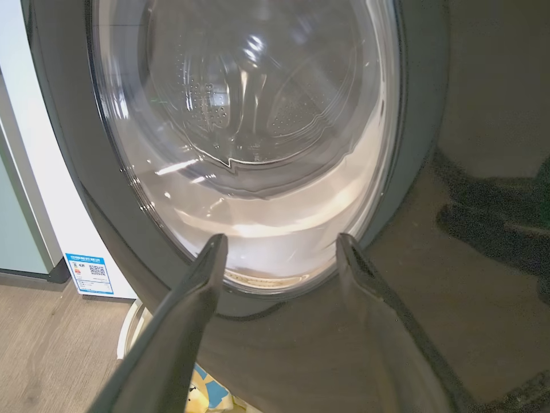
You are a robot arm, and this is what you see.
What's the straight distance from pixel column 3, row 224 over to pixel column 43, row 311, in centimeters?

21.8 cm

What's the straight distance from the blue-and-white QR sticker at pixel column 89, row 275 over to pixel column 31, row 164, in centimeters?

24.1 cm

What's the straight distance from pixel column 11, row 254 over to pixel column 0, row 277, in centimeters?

18.4 cm

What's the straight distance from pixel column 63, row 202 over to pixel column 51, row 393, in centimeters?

32.1 cm

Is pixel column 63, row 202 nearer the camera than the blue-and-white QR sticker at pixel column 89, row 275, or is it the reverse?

Pixel column 63, row 202

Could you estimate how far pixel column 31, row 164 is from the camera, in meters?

0.393 m

